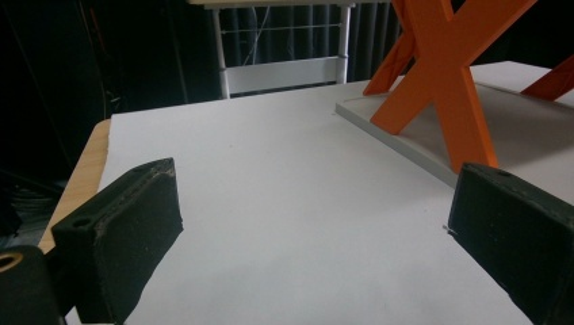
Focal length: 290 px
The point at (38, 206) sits 132 cm from the camera.
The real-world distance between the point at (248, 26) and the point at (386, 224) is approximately 237 cm.
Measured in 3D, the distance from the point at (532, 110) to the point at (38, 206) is 174 cm.
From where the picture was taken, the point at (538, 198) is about 7 cm away.
